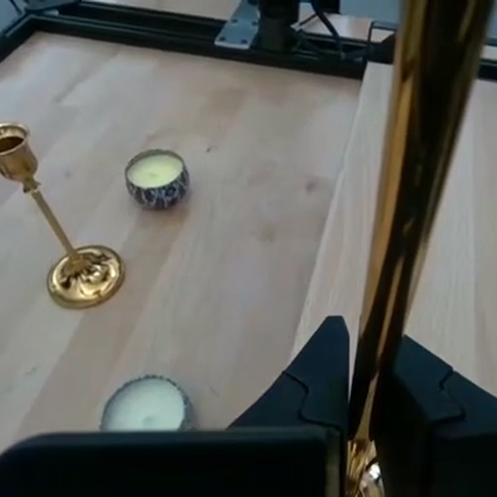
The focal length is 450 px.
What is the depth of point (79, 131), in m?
0.53
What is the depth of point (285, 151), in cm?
52.9
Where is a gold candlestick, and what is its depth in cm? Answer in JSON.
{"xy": [86, 276], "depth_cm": 40.0}
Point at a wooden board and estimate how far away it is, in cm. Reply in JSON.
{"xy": [13, 365], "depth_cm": 35.8}
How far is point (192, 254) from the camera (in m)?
0.43
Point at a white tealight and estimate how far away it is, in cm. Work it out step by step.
Position in the image: (147, 407)
Edge pixels: (108, 403), (185, 403)
Apparent span = 185 - 108 = 77 px
Actual span ≈ 5.4 cm
Depth = focal length * actual span / apparent span = 450 * 5.4 / 77 = 31.6 cm
